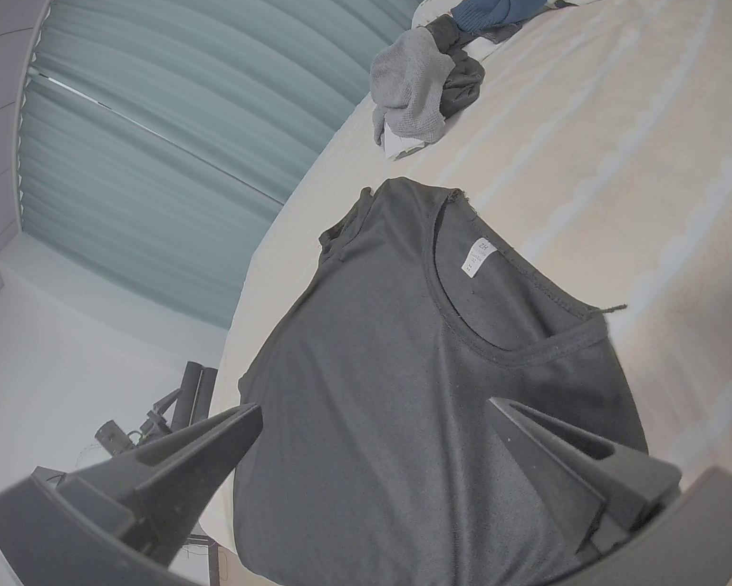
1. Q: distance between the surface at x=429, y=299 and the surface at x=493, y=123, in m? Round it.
0.22 m
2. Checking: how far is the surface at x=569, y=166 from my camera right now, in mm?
144 mm
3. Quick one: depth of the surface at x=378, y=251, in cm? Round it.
29 cm
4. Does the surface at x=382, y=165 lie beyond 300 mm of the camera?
yes
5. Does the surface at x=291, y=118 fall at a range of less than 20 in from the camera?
no
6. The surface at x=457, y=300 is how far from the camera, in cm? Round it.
19 cm
